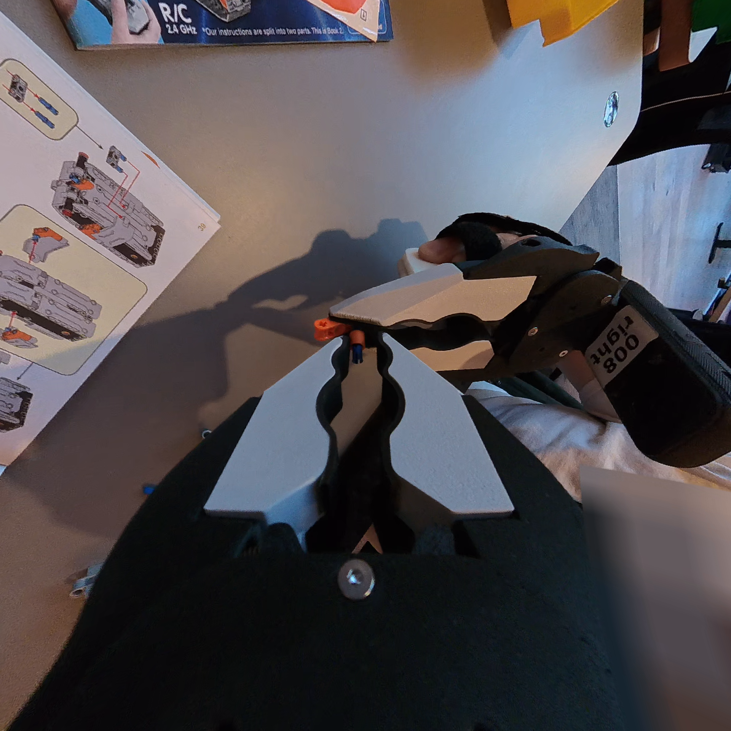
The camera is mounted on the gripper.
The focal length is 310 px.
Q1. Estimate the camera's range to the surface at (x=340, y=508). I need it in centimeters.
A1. 31.9 cm

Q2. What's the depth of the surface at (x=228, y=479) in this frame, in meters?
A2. 0.071 m

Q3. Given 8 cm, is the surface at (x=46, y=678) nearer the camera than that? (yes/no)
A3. yes

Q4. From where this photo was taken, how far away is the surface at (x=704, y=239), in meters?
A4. 3.416 m

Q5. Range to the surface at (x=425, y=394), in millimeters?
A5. 96 mm

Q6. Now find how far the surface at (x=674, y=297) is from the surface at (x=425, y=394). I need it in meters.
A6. 4.850 m

